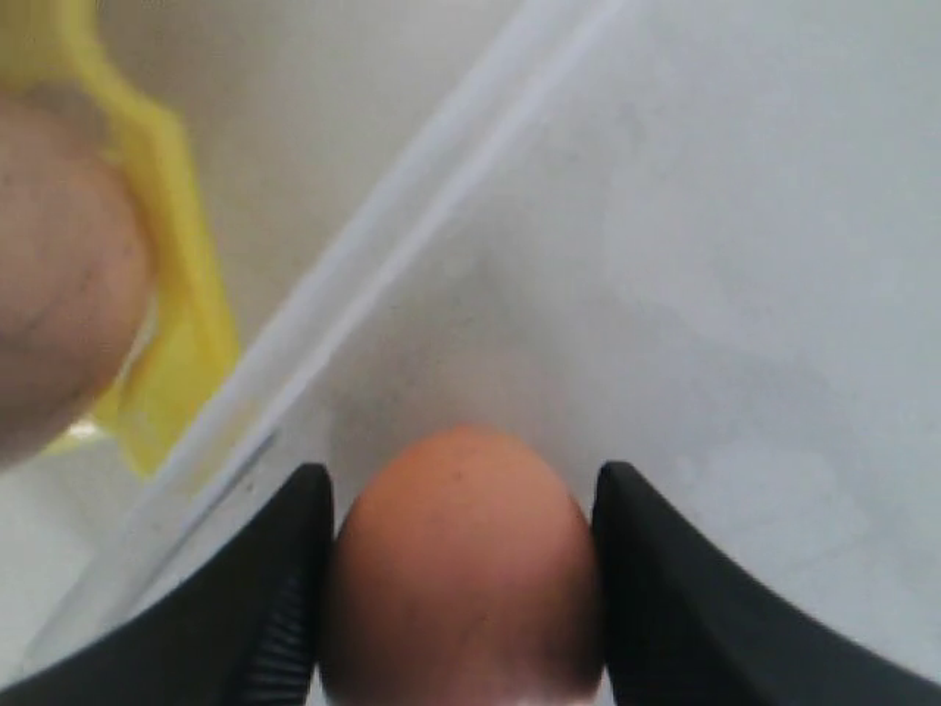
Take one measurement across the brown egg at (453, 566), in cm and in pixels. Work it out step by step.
Physical span ≈ 3.7 cm
Edge pixels: (331, 566), (596, 566)
Span in the image = 596 - 331 = 265 px
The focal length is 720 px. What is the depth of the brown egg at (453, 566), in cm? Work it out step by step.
Distance from the camera = focal length × physical span / span in the image = 720 × 3.7 / 265 = 10.1 cm
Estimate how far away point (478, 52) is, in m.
0.116
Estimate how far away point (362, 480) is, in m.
0.137
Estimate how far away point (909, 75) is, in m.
0.114
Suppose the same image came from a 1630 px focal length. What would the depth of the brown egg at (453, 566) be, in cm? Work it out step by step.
Distance from the camera = focal length × physical span / span in the image = 1630 × 3.7 / 265 = 22.8 cm
